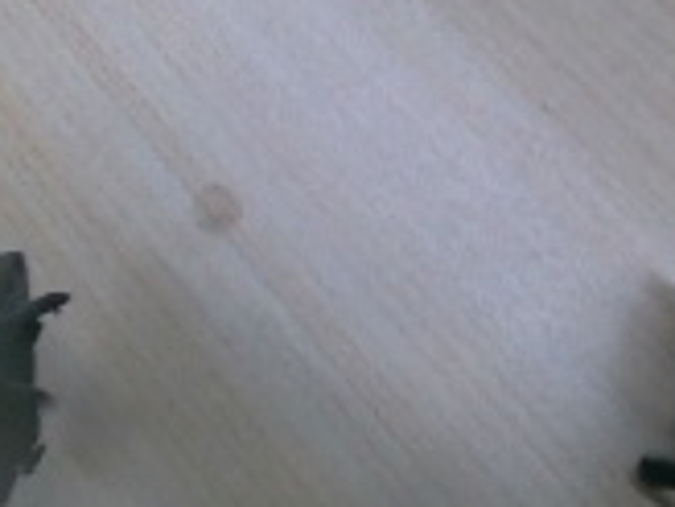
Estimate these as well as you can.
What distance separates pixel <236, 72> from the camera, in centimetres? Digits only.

11.8

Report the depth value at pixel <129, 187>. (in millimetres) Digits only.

115

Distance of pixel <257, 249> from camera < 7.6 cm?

no

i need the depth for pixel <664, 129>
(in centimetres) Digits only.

11.4

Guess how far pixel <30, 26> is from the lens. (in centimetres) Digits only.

12.0

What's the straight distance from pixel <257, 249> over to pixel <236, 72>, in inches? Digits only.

1.0

